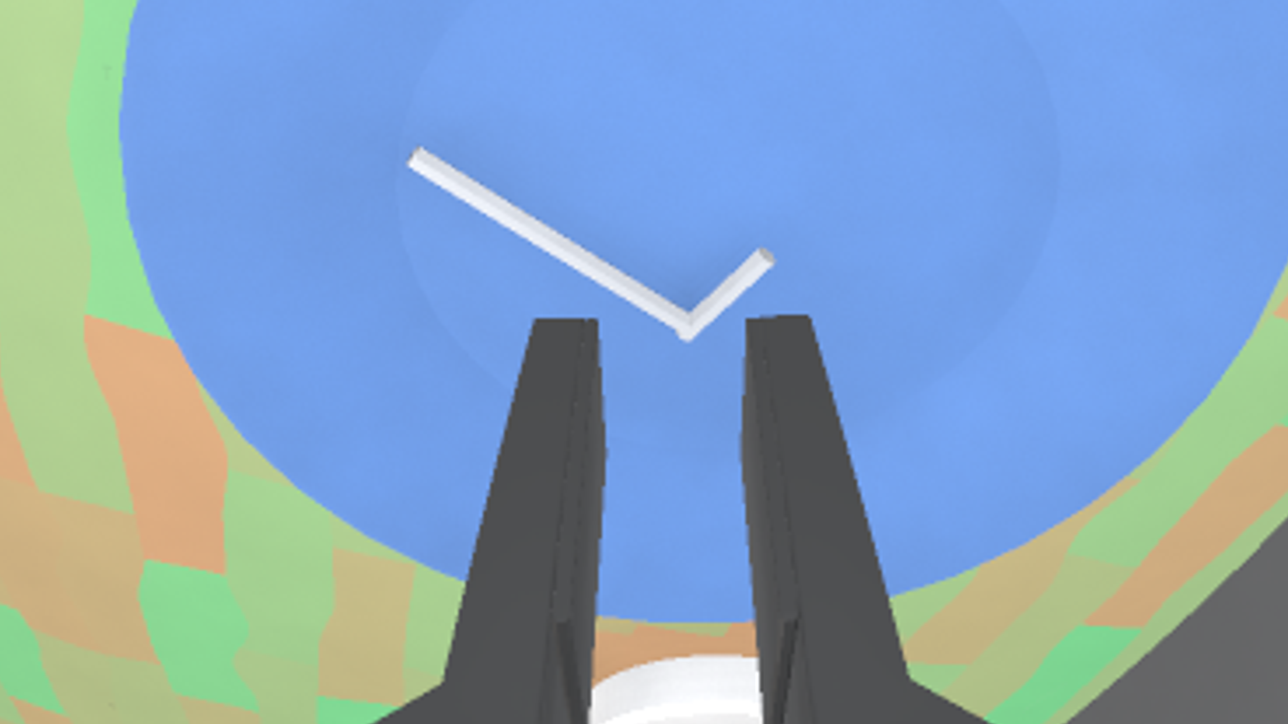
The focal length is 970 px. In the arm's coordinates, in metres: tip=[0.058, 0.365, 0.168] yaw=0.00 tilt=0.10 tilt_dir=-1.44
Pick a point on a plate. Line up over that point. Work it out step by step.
Plate: pixel (712, 61)
Where the gripper would land: (663, 75)
Gap right in the picture ≈ 0.009 m
Gap up in the picture ≈ 0.002 m
Picture right, in the arm's axes = (cos(yaw), sin(yaw)) = (cos(0.00), sin(0.00)) = (1.000, 0.000)
Picture up, in the arm's axes = (-sin(yaw), cos(yaw)) = (0.000, 1.000)
Move = gap right · picture right + gap up · picture up = 0.009 · (1.000, 0.000) + 0.002 · (0.000, 1.000) = (0.009, 0.002) m
Target = tip + move = (0.058, 0.365) + (0.009, 0.002) = (0.067, 0.367) m
Distance to move = √(0.009² + 0.002²) = 0.009 m
Lined up before the move (within 0.02 m)? 0.009 < 0.02, so yes
